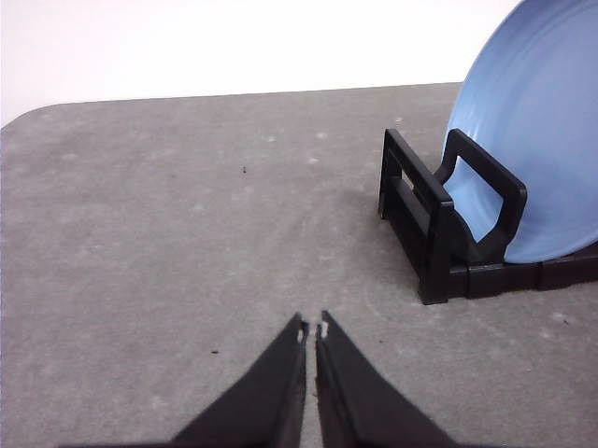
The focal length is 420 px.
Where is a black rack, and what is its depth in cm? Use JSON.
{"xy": [455, 266], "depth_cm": 28.5}
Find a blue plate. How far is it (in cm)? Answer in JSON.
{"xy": [526, 103], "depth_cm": 32.8}
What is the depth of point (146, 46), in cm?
64.9
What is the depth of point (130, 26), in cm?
63.3
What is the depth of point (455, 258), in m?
0.29
